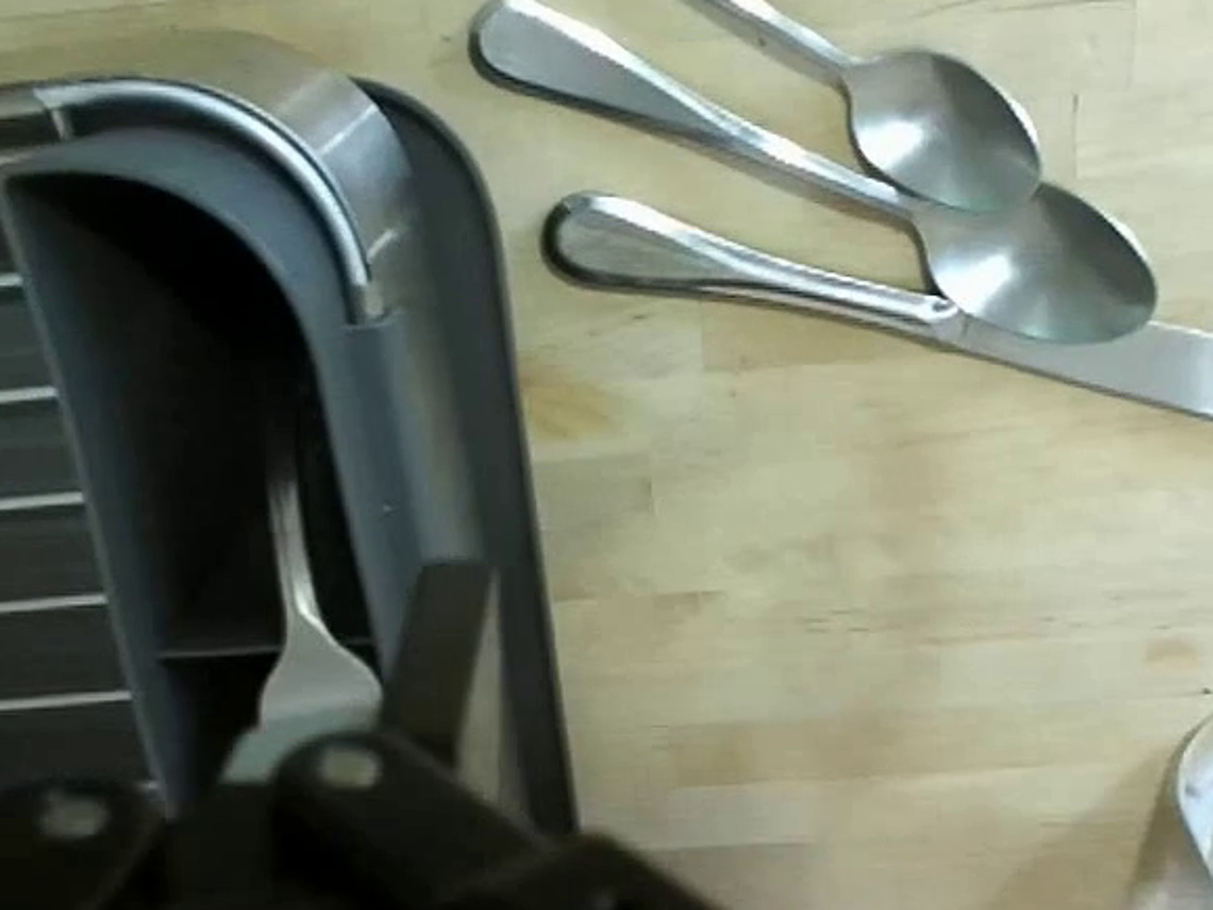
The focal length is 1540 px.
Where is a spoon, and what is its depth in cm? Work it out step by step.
Position in the image: (1033, 263)
Edge pixels: (473, 48), (1156, 304)
Span in the image = sqrt((1156 - 473)**2 + (304 - 48)**2) = 729 px
Physical span ~ 19.8 cm
Distance from the camera = focal length * physical span / span in the image = 1540 * 19.8 / 729 = 41.8 cm
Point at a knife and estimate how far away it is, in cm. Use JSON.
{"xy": [1174, 367], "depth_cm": 43.2}
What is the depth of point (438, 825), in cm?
10.8
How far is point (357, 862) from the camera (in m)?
0.105
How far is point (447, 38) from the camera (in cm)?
41.0
